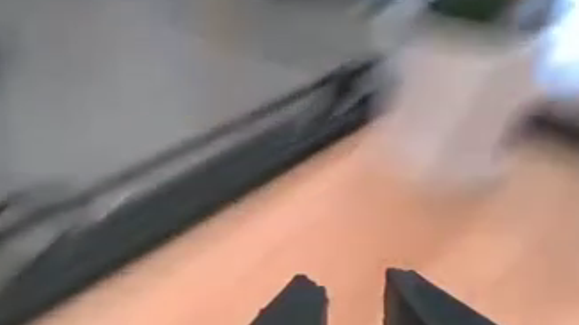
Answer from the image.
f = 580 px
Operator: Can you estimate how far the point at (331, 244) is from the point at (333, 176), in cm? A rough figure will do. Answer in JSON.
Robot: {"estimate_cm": 10}
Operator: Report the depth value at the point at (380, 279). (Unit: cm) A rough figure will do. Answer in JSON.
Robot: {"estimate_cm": 41}
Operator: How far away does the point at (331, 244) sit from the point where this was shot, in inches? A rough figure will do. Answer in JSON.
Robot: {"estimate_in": 17}
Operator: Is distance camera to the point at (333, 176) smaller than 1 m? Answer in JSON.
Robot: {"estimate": true}
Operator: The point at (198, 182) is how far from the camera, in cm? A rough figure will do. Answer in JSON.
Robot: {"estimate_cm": 47}
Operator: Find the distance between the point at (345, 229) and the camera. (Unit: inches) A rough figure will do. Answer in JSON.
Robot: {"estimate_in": 18}
